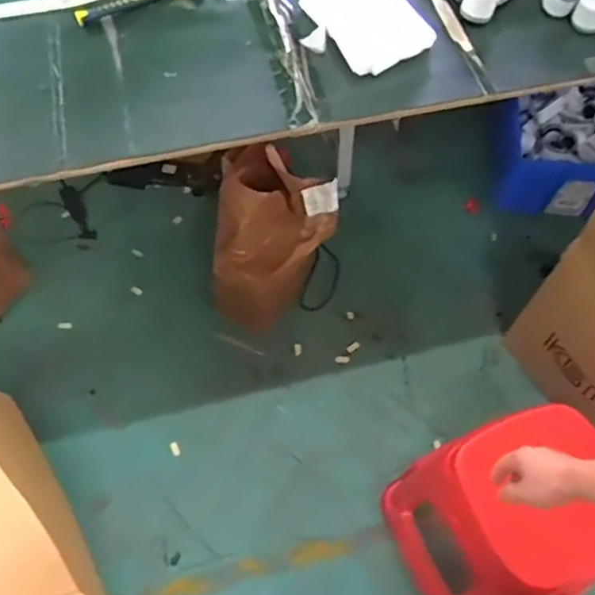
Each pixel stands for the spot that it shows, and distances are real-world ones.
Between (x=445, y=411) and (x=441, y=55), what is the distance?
858mm

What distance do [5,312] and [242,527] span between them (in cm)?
88.1

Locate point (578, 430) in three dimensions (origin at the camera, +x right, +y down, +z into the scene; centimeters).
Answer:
(47.3, 22.3, 104.1)

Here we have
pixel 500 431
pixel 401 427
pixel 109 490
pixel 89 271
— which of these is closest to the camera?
pixel 500 431

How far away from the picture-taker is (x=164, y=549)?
1417 mm

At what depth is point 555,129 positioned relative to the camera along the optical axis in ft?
5.92

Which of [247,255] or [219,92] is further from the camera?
[247,255]

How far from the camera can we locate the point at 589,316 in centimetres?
124.9

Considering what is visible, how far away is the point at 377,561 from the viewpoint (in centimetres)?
136.9

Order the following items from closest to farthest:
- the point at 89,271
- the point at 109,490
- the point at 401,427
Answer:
the point at 109,490, the point at 401,427, the point at 89,271

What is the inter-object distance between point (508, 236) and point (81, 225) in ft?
4.14

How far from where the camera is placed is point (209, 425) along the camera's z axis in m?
1.54

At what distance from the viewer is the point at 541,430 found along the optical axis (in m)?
1.06

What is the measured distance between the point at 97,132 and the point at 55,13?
0.29m

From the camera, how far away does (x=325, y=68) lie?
108.1 cm

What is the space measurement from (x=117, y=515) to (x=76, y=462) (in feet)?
0.50

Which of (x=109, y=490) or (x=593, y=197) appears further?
(x=593, y=197)

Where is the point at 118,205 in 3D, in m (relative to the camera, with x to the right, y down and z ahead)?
(-0.524, -0.271, 1.822)

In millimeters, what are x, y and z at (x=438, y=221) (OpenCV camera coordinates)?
(442, -238, 1946)

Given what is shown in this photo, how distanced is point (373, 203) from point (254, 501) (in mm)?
982

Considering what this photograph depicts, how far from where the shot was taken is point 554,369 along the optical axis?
145.2 cm

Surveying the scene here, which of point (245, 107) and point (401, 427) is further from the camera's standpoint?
point (401, 427)

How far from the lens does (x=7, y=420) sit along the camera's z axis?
4.107ft
